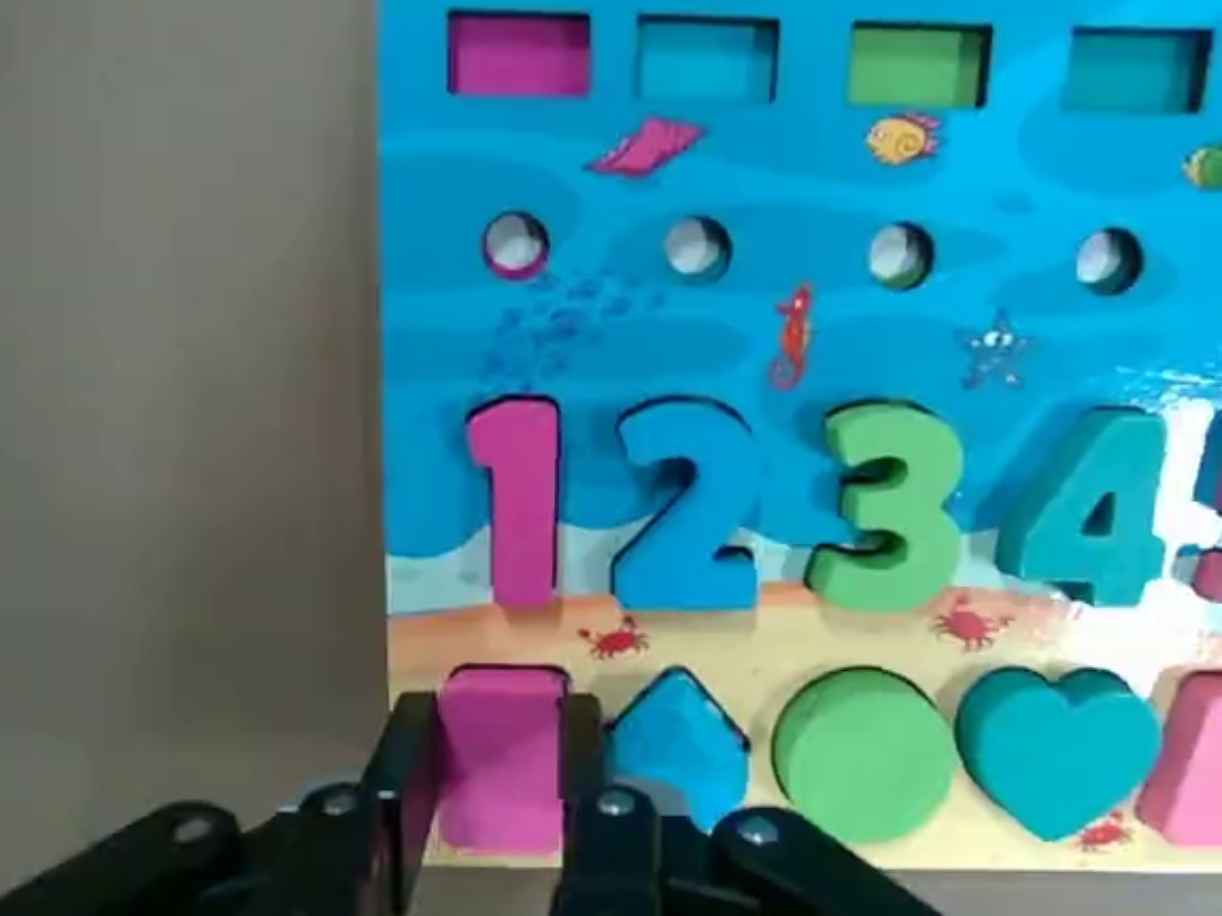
What would you say the width of the teal heart is, in mm? A rough figure will do. Use a full sentence.
=> To fit around the teal heart, the fingers should spread 37 mm.
What's the depth to the green circle, in mm? A rough figure will do. Use a full sentence.
=> Measured from the camera, the green circle is 158 mm away.
From this vantage point, how far off is the teal heart, in mm? A rough figure will do. Use a full sentence.
=> The distance between the lens and the teal heart is 157 mm.
